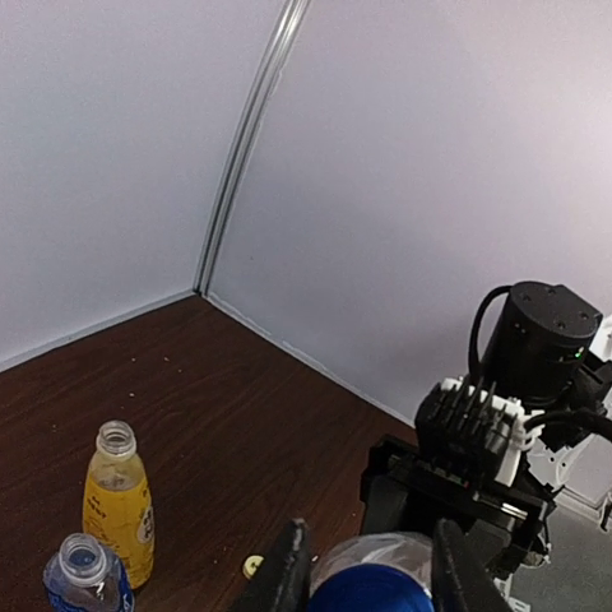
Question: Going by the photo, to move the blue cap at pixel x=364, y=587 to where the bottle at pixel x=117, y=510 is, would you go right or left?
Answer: left

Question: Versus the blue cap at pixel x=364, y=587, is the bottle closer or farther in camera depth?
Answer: farther

